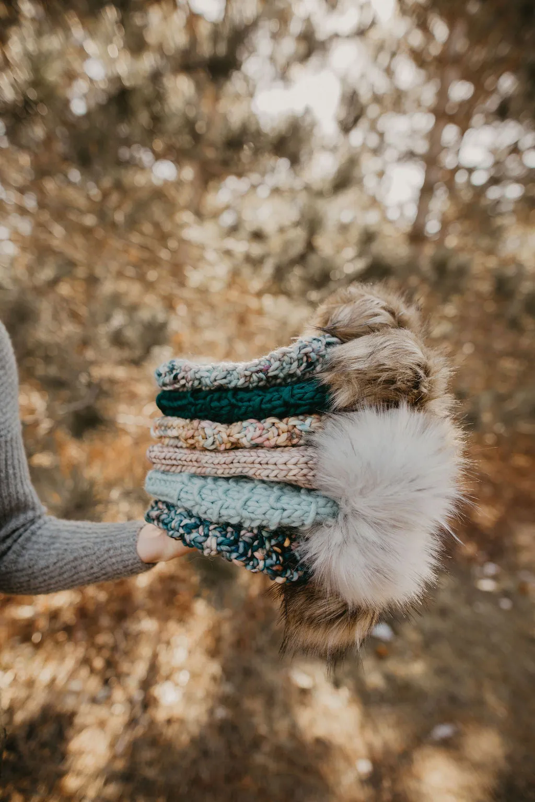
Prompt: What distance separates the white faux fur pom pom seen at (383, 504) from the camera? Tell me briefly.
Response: About 458 mm from the camera.

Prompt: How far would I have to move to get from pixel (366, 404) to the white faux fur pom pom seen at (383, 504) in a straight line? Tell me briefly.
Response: roughly 101 mm

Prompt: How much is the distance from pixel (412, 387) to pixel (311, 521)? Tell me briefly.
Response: It comes to 174 mm.

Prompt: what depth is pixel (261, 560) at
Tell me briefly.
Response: Its depth is about 505 mm.

